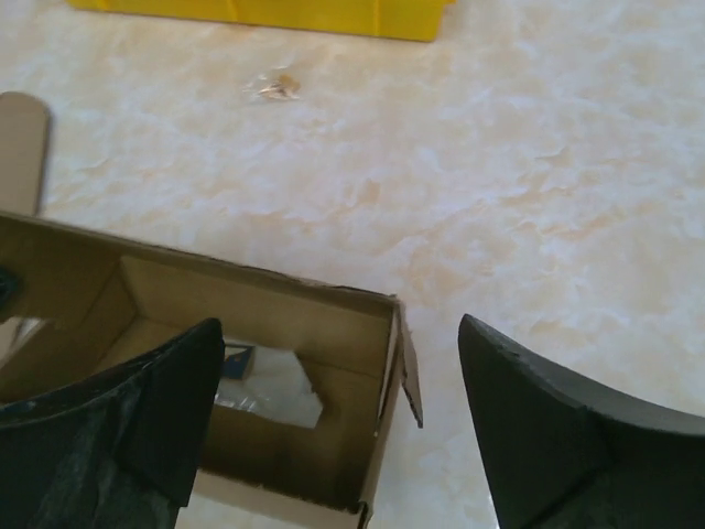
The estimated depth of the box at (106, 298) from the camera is 0.25 metres.
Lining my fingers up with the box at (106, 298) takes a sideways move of 0.14 metres to the left.
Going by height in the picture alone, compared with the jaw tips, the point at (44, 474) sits lower.
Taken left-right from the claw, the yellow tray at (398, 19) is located 0.04 metres to the right.
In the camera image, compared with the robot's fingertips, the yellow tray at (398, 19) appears higher.
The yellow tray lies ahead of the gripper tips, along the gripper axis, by 0.29 metres.
